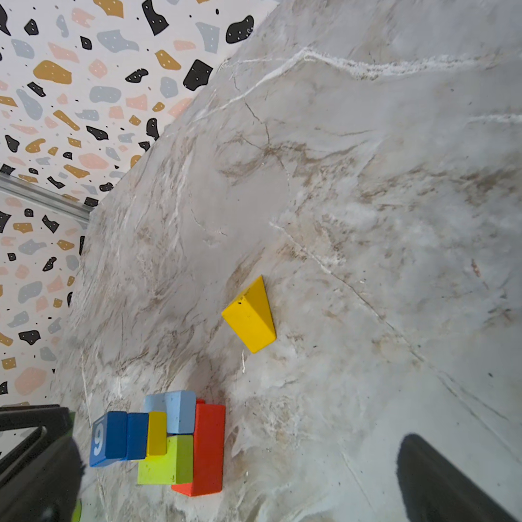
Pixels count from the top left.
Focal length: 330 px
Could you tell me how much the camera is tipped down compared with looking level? 40°
